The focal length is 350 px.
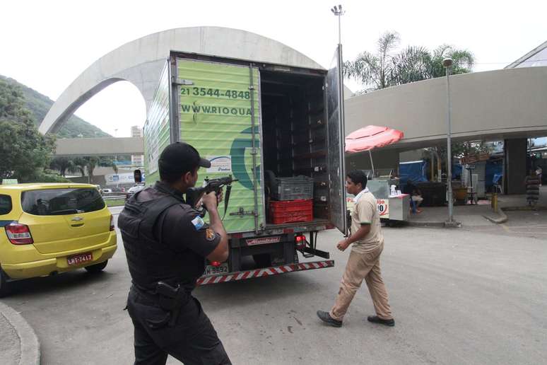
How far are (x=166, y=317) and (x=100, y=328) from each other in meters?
2.81

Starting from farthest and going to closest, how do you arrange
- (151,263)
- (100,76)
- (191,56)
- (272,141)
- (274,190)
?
(100,76), (272,141), (274,190), (191,56), (151,263)

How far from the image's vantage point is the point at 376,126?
44.7ft

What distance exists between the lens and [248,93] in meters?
4.84

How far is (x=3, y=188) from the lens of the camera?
210 inches

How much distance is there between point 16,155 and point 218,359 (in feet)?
70.1

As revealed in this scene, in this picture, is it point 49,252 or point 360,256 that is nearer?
point 360,256

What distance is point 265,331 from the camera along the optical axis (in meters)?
3.75

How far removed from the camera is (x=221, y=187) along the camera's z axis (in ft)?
7.67

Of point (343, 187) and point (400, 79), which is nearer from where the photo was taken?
point (343, 187)

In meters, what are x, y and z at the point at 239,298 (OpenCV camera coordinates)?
(-0.47, 1.60, 4.83)

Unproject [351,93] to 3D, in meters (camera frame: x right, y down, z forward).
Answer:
(6.67, -7.57, 29.84)

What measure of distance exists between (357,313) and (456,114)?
1009cm

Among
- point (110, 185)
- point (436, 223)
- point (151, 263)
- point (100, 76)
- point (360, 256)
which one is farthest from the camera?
point (110, 185)

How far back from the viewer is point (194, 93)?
14.7 ft

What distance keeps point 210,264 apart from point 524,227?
9801mm

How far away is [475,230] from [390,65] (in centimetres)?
1172

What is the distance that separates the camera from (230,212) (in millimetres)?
4656

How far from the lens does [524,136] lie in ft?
42.9

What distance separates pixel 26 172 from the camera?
765 inches

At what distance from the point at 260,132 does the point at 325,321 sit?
2.56 meters

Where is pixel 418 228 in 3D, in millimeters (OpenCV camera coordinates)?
(4499, 1419, 10883)
